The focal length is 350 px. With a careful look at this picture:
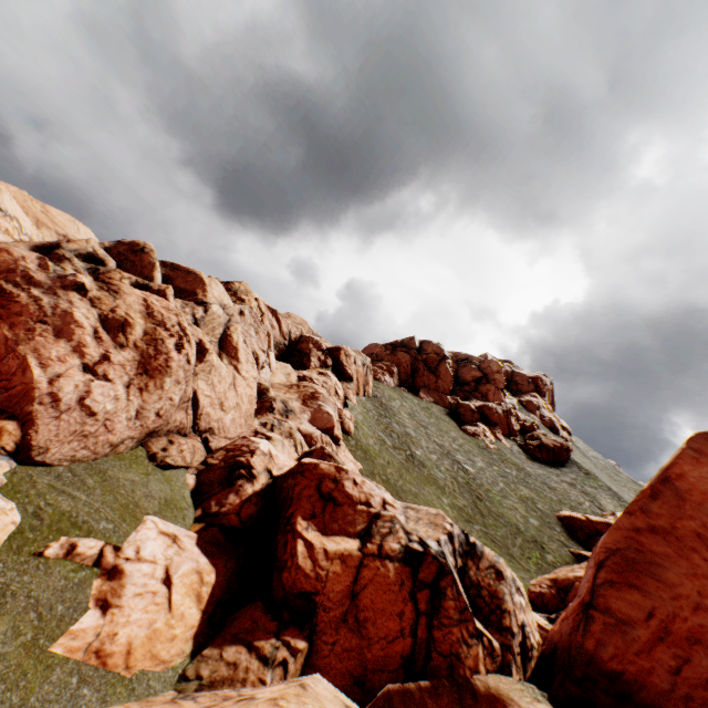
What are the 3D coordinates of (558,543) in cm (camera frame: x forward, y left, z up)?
(3262, -1881, -1748)

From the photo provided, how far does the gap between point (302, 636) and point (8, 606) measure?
6.77 metres

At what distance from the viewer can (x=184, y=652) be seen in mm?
8867

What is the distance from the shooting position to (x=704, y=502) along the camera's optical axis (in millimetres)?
13422

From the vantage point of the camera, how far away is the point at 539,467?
51.3 meters

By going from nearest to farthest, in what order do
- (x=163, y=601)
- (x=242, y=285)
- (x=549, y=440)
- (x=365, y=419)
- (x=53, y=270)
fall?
(x=163, y=601) < (x=53, y=270) < (x=242, y=285) < (x=365, y=419) < (x=549, y=440)

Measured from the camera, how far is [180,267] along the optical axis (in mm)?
20219

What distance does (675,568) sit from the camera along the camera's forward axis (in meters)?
12.5

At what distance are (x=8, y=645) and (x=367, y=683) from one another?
8.44 meters

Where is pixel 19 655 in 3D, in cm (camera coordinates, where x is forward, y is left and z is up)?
(681, 644, -580)

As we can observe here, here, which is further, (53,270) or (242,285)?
(242,285)

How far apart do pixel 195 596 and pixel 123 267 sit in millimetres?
14777

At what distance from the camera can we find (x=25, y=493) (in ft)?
29.6

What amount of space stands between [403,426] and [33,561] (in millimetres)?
38451

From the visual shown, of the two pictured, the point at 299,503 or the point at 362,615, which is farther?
the point at 299,503

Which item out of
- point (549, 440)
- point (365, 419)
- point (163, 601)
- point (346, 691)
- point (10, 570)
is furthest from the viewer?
point (549, 440)

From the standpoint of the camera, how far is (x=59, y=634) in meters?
7.41

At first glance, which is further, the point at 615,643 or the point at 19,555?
the point at 615,643

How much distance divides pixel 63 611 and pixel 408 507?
444 inches

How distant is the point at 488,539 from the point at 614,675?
64.7 feet

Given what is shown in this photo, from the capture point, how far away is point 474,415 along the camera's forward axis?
59.7 metres

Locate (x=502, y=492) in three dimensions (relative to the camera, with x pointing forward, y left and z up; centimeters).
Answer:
(3931, -1652, -1542)

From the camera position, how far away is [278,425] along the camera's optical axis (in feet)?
76.5
